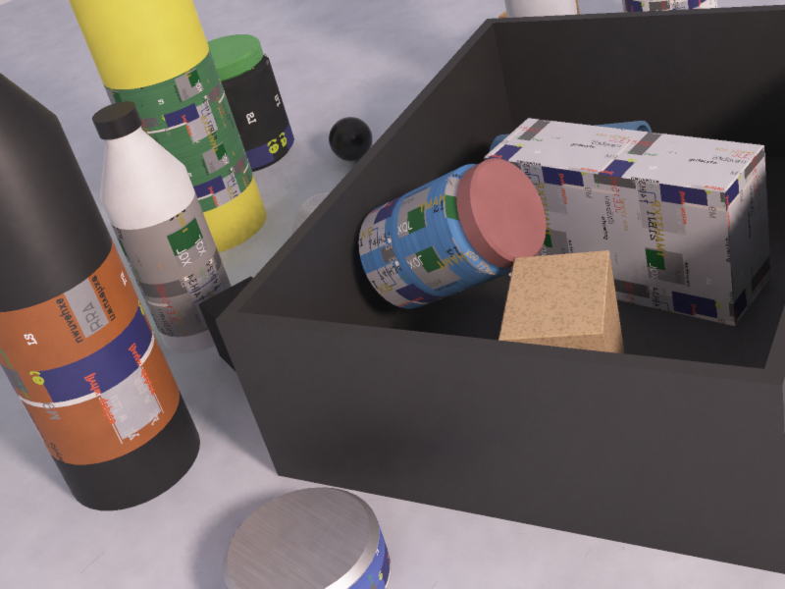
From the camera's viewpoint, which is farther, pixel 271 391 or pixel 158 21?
pixel 158 21

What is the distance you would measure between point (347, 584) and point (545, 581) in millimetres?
101

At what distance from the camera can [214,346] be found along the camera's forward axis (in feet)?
2.634

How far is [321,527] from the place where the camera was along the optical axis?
57.5 cm

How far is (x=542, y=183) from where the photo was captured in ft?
2.325

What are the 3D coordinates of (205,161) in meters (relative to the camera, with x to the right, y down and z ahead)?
(-0.149, -0.106, 0.874)

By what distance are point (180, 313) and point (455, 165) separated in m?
0.233

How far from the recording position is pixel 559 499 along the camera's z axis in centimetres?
56.6

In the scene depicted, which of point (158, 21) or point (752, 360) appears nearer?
point (752, 360)

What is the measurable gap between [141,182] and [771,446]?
17.37 inches

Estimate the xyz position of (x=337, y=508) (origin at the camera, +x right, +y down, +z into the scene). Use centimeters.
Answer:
(-3.0, 11.4, 58.4)

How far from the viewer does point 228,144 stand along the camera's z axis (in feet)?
2.905

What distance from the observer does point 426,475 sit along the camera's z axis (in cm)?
60.4

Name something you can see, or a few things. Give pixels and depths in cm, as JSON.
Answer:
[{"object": "bottle", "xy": [159, 228], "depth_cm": 74.5}, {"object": "jar", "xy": [452, 234], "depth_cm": 63.8}]

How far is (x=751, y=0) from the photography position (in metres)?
1.081

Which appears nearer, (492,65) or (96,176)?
(492,65)

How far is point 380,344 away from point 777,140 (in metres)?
0.420

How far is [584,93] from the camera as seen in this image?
86.8cm
